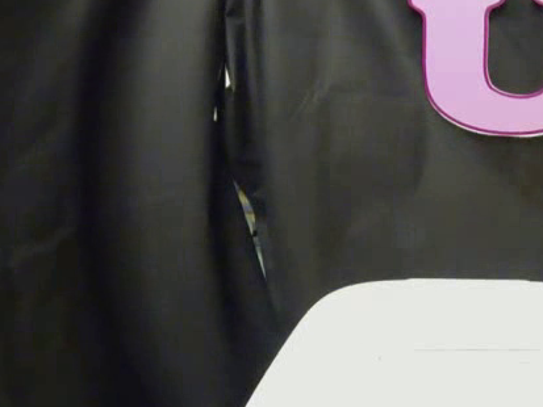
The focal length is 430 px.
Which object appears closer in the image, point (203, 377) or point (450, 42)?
point (450, 42)

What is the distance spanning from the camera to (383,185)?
1.956 feet

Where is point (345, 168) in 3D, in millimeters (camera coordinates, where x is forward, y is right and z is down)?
(601, 104, -57)

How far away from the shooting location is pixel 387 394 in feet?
0.652

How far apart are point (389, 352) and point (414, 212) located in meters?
0.392

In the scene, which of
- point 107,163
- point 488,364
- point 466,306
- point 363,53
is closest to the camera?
point 488,364

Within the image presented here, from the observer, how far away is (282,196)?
0.628 metres

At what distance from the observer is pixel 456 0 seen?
0.521 metres

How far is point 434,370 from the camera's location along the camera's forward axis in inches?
8.23

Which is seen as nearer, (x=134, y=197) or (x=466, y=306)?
(x=466, y=306)

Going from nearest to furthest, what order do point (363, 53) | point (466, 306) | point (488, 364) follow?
point (488, 364) < point (466, 306) < point (363, 53)

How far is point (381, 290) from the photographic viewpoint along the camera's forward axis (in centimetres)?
31.6

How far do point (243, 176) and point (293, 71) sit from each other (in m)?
0.192

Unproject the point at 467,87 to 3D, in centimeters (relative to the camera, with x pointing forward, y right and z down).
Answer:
(53.6, 26.0, -19.9)

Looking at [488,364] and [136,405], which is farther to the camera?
[136,405]

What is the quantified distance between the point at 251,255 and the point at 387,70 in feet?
1.248

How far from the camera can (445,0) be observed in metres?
0.531

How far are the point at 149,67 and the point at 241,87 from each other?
0.503 feet

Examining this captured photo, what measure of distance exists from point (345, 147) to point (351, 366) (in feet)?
1.384

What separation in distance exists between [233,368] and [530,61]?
69.2 cm

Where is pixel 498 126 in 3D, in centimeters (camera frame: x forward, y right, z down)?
(51.9, 30.5, -13.3)

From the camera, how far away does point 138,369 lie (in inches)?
21.98

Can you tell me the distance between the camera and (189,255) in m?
0.598
